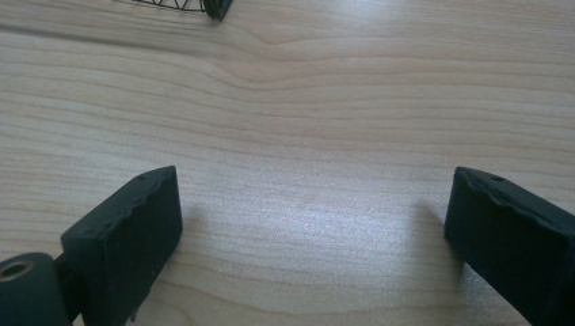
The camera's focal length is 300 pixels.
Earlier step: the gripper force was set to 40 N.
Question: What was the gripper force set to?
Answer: 40 N.

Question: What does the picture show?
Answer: Two dark gripper fingers are spread over a light wood-grain surface, with part of a black wire object at the top edge.

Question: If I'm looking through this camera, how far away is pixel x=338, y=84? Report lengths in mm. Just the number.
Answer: 130

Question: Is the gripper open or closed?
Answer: Open.

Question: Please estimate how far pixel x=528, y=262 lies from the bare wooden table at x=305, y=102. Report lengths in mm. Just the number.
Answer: 90

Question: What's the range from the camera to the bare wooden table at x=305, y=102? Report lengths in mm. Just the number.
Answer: 126

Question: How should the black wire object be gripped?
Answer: Gently, by its rim or frame.

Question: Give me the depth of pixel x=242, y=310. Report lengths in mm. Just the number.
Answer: 92

